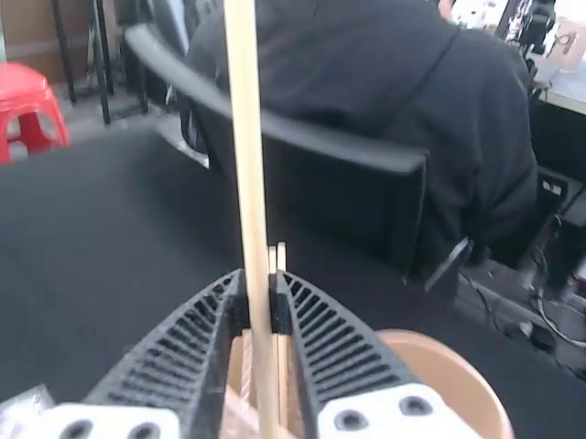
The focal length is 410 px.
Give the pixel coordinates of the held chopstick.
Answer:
[244,137]

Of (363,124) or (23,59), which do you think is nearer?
(363,124)

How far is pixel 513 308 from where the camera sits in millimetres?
1279

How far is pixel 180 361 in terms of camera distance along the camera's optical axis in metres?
0.090

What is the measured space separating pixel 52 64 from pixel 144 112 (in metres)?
0.270

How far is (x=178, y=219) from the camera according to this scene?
0.502 meters

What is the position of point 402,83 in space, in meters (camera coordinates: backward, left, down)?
(-0.374, -0.103, -0.116)

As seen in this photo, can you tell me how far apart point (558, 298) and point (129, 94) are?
1.489 meters

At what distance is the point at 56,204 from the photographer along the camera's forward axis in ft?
1.610

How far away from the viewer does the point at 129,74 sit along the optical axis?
119.9cm

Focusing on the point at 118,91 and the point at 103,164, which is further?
the point at 118,91

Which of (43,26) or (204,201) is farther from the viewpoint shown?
(43,26)

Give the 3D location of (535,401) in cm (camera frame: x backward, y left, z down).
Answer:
(-38.6, -23.0, 17.6)

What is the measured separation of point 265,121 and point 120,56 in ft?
3.218

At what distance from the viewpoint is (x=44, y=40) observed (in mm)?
1117

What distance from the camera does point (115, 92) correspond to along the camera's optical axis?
124.0cm

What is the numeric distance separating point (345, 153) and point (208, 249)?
0.664 ft

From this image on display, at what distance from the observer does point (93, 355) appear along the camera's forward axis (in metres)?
0.361
